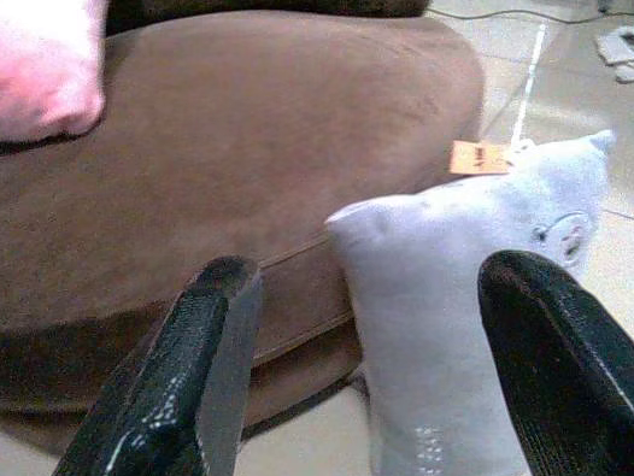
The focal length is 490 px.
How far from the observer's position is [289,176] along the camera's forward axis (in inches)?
16.66

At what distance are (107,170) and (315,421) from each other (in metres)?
0.42

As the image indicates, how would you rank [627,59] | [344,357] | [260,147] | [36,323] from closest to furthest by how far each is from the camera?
[36,323] < [260,147] < [344,357] < [627,59]

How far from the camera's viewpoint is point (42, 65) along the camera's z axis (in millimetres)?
411

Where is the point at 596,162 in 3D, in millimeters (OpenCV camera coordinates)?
(253, -69, 442)

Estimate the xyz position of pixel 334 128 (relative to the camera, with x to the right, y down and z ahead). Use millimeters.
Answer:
(16, -102, 459)

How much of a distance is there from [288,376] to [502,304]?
49.4 cm

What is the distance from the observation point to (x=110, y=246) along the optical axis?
38.5cm

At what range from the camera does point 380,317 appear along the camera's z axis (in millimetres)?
417

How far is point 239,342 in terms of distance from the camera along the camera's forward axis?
82mm

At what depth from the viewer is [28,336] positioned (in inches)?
14.75

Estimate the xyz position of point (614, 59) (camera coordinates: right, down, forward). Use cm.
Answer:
(79.0, -47.5, 128.8)

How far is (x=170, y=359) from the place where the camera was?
0.07 m

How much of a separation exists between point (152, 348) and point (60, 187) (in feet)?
1.29

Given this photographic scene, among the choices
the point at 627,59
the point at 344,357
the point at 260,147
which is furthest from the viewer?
the point at 627,59

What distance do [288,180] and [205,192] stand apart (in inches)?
2.73

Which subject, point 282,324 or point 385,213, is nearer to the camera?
point 385,213

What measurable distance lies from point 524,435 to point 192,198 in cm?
35.6

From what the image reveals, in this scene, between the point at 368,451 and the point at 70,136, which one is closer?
the point at 70,136

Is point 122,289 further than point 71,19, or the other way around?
point 71,19

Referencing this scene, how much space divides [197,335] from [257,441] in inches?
24.82

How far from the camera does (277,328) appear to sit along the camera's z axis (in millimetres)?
466

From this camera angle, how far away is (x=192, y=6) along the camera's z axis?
752mm
